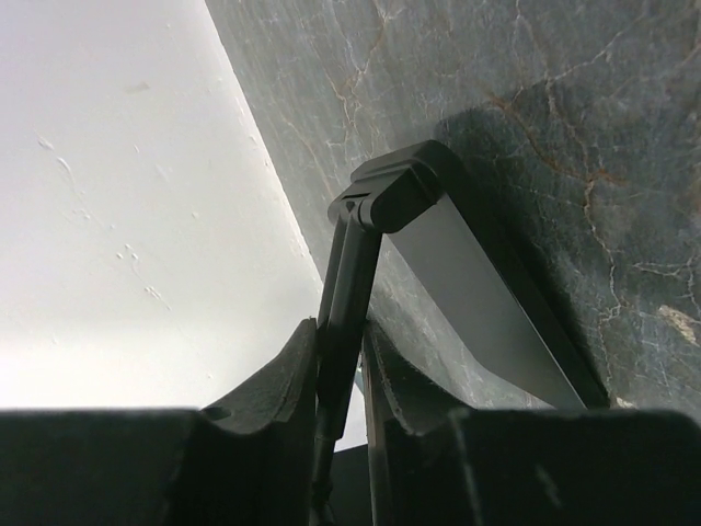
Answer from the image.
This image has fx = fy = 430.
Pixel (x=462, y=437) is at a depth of 3.3 centimetres.
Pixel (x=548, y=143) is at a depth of 11.0 centimetres.
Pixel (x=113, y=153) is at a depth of 40.1 centimetres.
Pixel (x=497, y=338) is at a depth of 17.2 centimetres.
